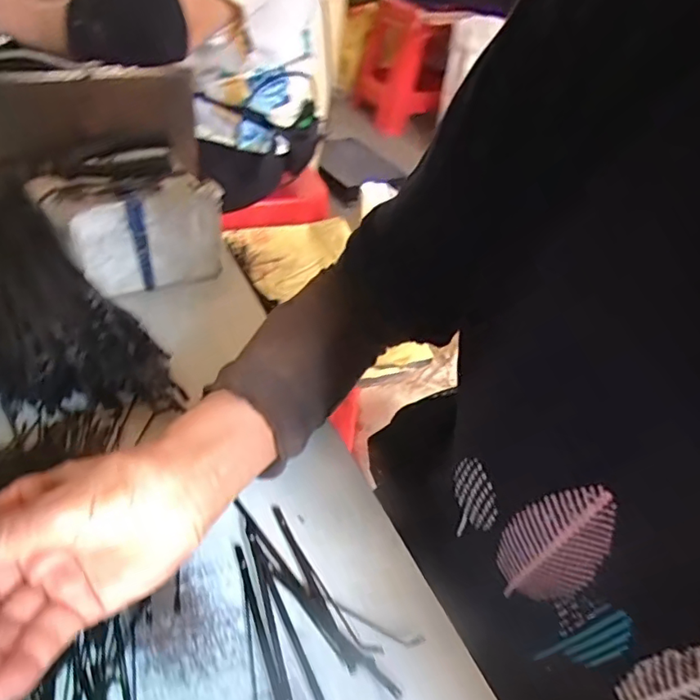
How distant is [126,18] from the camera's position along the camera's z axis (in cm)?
66.9

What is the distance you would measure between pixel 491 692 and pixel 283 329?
22.6cm

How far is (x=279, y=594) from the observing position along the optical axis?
27.4cm

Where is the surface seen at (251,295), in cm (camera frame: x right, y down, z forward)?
(-8.7, -4.6, 46.7)

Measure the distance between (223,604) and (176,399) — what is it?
14.1cm

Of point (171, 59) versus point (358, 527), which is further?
point (171, 59)

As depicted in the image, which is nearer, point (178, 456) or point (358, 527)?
point (178, 456)

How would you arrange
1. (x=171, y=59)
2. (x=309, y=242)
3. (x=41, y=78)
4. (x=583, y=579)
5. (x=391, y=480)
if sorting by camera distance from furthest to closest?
(x=309, y=242) → (x=171, y=59) → (x=391, y=480) → (x=41, y=78) → (x=583, y=579)

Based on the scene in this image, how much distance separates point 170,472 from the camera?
0.768 ft

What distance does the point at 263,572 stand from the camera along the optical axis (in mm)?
281

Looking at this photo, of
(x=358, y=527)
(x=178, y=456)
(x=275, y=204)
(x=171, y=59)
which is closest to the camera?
(x=178, y=456)

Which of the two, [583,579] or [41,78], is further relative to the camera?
[41,78]

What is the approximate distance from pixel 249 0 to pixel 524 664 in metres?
0.915

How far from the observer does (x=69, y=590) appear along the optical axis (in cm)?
21.7

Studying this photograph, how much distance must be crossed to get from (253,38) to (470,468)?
2.865 ft

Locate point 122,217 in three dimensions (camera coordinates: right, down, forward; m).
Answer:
(-0.175, -0.101, 0.404)

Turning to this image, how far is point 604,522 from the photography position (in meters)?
0.205

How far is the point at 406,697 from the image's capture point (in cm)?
25.2

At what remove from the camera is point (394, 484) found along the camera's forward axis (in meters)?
0.605

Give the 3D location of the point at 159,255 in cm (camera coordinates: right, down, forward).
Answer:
(-15.7, -7.7, 43.4)

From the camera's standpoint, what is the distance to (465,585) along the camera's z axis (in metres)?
0.573

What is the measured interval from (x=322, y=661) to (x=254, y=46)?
938mm

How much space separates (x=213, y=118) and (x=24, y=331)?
70.3cm
